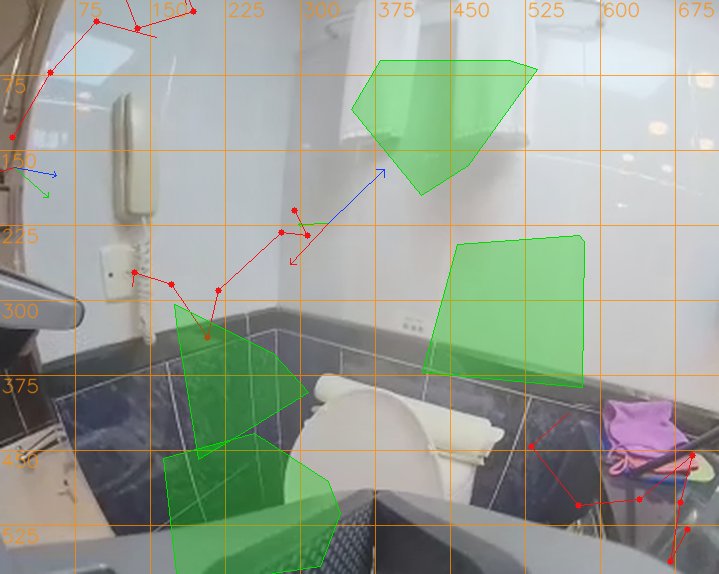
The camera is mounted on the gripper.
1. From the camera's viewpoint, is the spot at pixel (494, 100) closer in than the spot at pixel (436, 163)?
yes
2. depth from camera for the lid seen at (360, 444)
Maybe 48.5 cm.
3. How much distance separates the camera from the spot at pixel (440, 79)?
Around 56.2 cm.
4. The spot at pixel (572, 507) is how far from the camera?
I'd say 35.4 cm.
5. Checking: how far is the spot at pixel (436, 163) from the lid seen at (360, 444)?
I get 58.3 cm.
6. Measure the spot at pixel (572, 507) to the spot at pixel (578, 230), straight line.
Straight line: 52.6 cm.
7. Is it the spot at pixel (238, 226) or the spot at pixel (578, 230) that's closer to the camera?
Going with the spot at pixel (578, 230).
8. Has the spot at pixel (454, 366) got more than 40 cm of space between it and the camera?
yes
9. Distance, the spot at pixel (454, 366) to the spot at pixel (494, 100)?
51.5 cm
